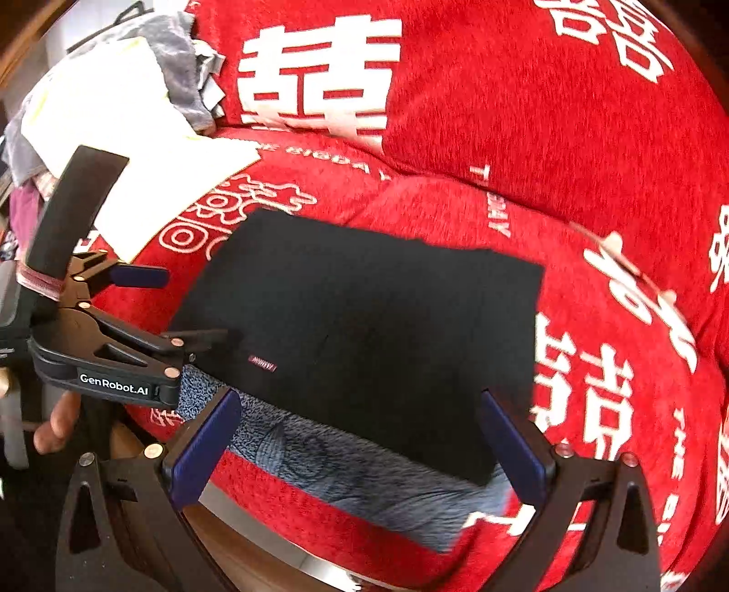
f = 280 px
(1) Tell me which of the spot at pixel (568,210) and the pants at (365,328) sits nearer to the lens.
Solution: the pants at (365,328)
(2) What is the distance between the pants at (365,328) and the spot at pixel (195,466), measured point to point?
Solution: 123 millimeters
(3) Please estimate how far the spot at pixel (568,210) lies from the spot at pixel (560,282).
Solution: 155 millimeters
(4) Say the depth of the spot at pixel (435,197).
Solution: 382 millimeters
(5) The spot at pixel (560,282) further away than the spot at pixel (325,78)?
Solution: no
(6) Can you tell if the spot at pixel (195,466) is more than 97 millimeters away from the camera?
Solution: no
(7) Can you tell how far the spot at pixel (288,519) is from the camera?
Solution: 180 millimeters
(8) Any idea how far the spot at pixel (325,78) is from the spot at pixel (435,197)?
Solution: 305 millimeters
